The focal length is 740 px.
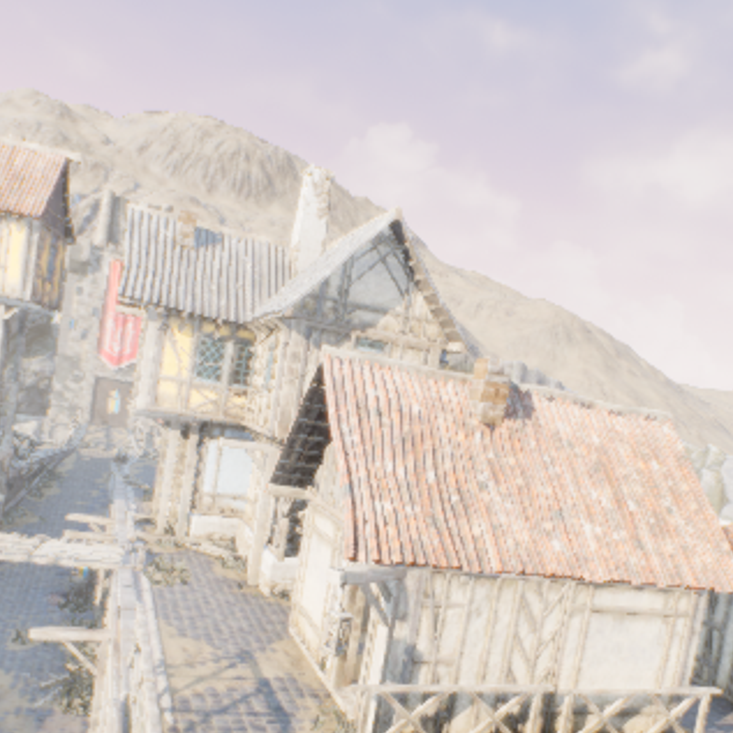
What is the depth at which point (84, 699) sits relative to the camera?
1767 centimetres

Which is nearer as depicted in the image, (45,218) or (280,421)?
(280,421)

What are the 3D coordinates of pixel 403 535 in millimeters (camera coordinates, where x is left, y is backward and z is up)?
(-572, -10855, -2586)

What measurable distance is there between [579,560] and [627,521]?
1.63 m

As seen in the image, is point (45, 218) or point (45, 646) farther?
point (45, 218)

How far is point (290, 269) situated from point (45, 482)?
806 inches

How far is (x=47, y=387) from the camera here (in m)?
62.8

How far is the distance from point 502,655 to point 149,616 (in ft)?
26.0

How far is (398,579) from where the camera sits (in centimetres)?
1050

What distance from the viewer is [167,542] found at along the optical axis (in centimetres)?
2190

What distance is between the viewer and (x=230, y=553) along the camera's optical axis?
21476 millimetres

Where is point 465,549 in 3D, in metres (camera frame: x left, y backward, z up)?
(-1.56, -11.13, -2.88)

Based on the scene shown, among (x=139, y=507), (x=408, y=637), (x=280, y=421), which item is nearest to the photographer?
(x=408, y=637)

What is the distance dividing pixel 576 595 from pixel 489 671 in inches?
76.0

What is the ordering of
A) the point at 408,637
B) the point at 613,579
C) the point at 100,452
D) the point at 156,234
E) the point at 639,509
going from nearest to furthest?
the point at 408,637 → the point at 613,579 → the point at 639,509 → the point at 156,234 → the point at 100,452

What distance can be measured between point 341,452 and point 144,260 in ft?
43.8

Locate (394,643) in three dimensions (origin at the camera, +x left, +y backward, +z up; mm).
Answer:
(-424, -10562, -4180)

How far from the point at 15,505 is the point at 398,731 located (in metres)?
28.5

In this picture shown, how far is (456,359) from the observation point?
2380 inches

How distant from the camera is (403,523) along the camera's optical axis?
11.0 meters

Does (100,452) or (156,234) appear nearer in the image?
(156,234)

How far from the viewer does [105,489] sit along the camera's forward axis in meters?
38.6

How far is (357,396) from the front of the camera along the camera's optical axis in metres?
12.8
